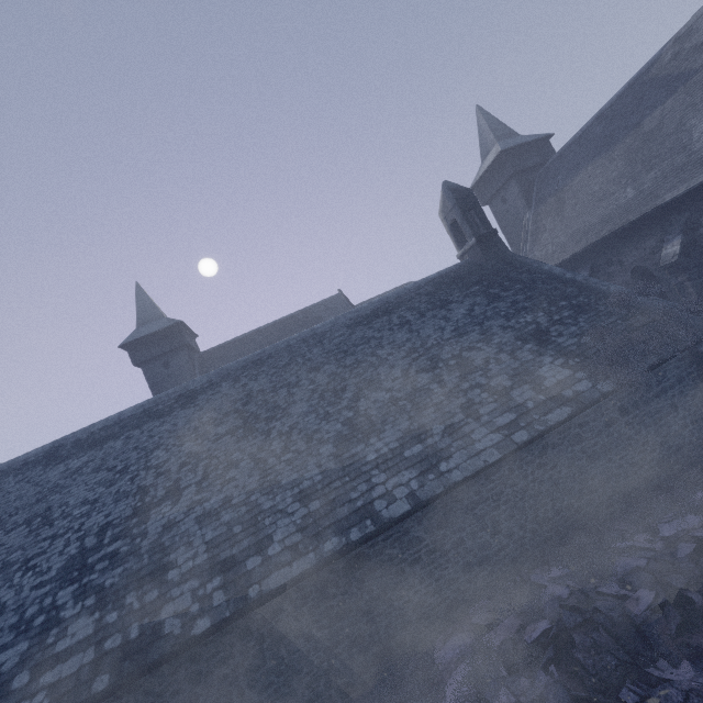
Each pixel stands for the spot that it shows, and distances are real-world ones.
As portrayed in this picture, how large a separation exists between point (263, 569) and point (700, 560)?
837cm

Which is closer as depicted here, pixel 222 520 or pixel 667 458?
pixel 222 520

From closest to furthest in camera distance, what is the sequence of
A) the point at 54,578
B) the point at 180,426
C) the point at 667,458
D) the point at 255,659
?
1. the point at 255,659
2. the point at 54,578
3. the point at 667,458
4. the point at 180,426

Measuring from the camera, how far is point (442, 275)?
54.4 feet

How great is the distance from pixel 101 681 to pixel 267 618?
327 centimetres

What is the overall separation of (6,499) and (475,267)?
20.0m

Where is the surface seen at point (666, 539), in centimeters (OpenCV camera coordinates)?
(680, 407, 759)

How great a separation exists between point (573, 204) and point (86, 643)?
25.5 m

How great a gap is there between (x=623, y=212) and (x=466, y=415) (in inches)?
519

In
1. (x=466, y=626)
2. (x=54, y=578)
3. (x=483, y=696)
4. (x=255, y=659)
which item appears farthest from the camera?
(x=54, y=578)

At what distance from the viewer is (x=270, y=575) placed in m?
7.83

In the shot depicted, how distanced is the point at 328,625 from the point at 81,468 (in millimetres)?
9949

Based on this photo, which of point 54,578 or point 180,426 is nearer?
point 54,578

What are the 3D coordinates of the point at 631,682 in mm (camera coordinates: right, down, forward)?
(4005, 4744, 5035)

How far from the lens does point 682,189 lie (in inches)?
513

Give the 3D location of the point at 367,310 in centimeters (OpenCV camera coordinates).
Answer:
(71, -184, 1573)

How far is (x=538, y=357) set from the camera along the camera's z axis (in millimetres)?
11211

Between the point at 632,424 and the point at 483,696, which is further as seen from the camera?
the point at 632,424

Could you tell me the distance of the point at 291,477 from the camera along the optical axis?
969 cm

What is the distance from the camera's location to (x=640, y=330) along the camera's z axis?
36.8 feet

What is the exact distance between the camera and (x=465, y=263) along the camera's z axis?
1697cm

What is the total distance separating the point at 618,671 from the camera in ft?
17.0

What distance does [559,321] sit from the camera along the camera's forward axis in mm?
12320
